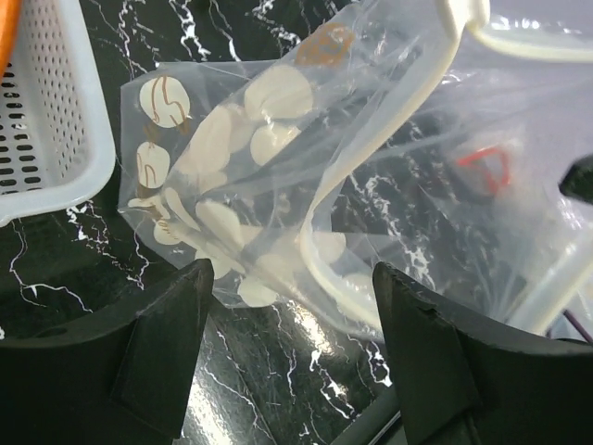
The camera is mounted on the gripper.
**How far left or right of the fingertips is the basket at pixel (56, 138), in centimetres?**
18.8 to the left

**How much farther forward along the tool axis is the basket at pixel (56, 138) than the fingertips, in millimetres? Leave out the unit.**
151

